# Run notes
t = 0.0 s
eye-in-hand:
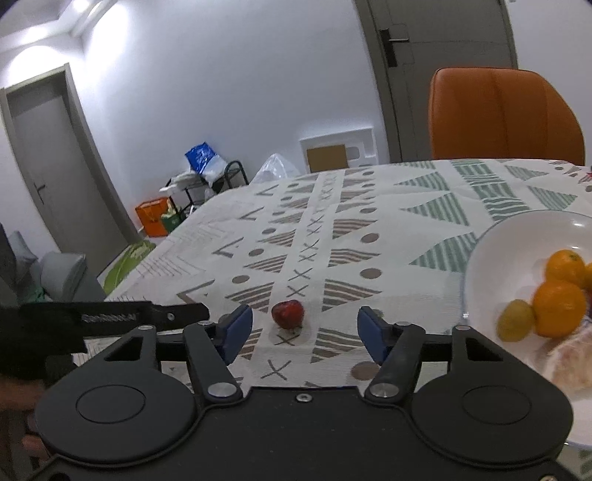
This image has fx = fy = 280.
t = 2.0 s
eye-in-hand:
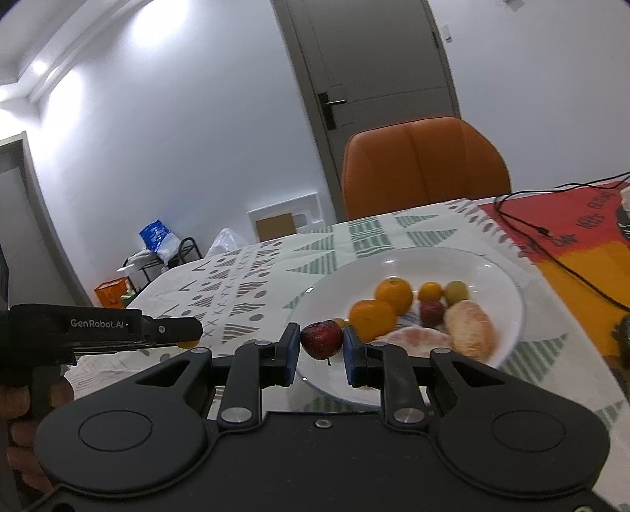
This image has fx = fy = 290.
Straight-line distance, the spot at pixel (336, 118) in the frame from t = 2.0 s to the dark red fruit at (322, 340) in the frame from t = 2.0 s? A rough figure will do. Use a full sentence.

The estimated distance from the dark red fruit at (322, 340) in the frame from t = 2.0 s to the spot at pixel (336, 118) in the frame from t = 2.0 s is 65 inches.

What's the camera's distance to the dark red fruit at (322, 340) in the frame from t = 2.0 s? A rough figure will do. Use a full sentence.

The camera is separated from the dark red fruit at (322, 340) in the frame from t = 2.0 s by 5 inches.

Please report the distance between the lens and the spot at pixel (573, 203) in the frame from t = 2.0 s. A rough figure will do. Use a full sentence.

In camera coordinates, the spot at pixel (573, 203) in the frame from t = 2.0 s has a depth of 15 inches.

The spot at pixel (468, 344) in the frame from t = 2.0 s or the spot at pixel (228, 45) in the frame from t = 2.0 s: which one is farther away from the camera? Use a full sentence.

Of the spot at pixel (468, 344) in the frame from t = 2.0 s and the spot at pixel (228, 45) in the frame from t = 2.0 s, the camera is farther from the spot at pixel (228, 45) in the frame from t = 2.0 s.

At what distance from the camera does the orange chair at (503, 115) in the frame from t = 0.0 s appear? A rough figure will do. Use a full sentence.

The orange chair at (503, 115) in the frame from t = 0.0 s appears at a camera distance of 20 inches.

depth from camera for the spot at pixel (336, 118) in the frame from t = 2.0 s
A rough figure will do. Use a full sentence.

The camera sees the spot at pixel (336, 118) in the frame from t = 2.0 s at a depth of 61 inches.

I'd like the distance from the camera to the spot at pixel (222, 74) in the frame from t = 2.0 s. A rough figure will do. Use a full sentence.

The distance from the camera to the spot at pixel (222, 74) in the frame from t = 2.0 s is 57 inches.

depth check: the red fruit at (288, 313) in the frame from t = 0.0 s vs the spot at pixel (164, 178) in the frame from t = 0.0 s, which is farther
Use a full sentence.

Of the red fruit at (288, 313) in the frame from t = 0.0 s and the spot at pixel (164, 178) in the frame from t = 0.0 s, the one sitting further away is the spot at pixel (164, 178) in the frame from t = 0.0 s.

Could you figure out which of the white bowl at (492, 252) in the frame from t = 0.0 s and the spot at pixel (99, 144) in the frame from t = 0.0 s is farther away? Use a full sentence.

Between the white bowl at (492, 252) in the frame from t = 0.0 s and the spot at pixel (99, 144) in the frame from t = 0.0 s, the one lying at greater depth is the spot at pixel (99, 144) in the frame from t = 0.0 s.

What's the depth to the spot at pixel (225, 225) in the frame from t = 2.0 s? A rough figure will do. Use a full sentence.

Looking through the camera, the spot at pixel (225, 225) in the frame from t = 2.0 s is about 74 inches away.

